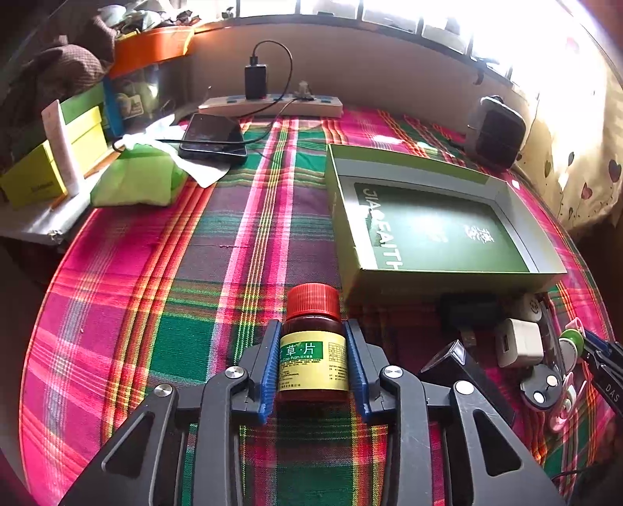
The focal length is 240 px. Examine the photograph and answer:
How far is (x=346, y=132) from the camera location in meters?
0.32

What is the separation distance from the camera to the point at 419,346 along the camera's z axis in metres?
0.13

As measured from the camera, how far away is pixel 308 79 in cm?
42.6

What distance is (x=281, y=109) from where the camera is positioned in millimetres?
345

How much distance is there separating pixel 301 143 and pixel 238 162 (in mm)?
84

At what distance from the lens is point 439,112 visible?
442 mm

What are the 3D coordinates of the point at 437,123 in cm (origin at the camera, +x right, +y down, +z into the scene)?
(31.4, -35.1, 46.2)

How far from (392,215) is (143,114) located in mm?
516

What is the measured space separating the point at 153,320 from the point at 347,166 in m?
0.21

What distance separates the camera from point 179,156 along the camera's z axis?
197 mm

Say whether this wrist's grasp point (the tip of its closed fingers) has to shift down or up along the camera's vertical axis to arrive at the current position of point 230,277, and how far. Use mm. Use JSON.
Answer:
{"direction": "up", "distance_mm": 27}

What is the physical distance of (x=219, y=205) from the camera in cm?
19.0

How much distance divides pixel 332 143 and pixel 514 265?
0.26 meters

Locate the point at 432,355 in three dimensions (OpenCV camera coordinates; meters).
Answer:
(0.073, 0.055, 0.124)

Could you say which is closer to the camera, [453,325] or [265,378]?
[265,378]

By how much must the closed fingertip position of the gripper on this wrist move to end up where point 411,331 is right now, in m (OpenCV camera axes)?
(0.062, 0.006, 0.003)

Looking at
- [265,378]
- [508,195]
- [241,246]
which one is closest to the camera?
[265,378]

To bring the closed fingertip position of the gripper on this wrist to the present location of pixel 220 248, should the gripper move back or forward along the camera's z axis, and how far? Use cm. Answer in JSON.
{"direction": "forward", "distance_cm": 3.1}

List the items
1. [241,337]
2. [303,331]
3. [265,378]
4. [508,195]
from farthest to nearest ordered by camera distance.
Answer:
[508,195] > [241,337] > [303,331] > [265,378]

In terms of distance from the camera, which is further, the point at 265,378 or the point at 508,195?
the point at 508,195

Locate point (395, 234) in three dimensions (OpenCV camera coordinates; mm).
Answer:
(67, -24, 181)

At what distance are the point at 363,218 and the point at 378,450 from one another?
0.16m

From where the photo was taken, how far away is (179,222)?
0.17 meters

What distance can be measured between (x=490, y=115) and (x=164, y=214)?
1.630ft

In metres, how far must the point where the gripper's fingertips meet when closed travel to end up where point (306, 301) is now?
0.03

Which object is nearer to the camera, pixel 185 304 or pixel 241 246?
pixel 185 304

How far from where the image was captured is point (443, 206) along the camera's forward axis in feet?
0.71
